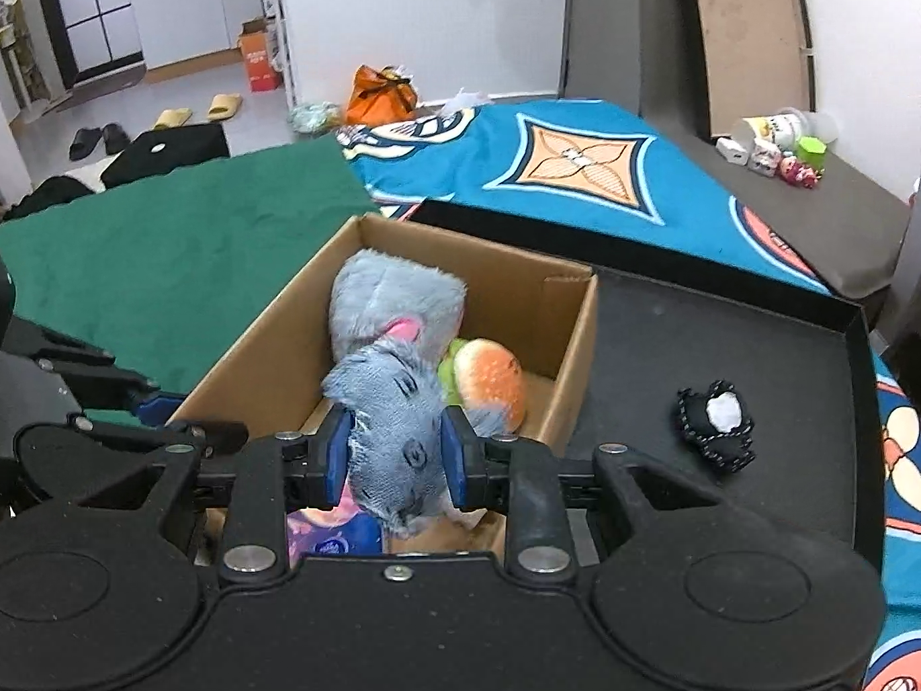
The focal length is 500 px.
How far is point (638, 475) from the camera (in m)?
0.079
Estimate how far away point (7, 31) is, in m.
1.893
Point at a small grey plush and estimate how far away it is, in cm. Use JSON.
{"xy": [377, 288], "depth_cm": 25.6}
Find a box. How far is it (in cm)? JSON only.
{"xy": [266, 78], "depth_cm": 189.9}
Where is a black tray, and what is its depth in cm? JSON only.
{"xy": [676, 321], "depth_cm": 34.4}
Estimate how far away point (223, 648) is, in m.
0.040
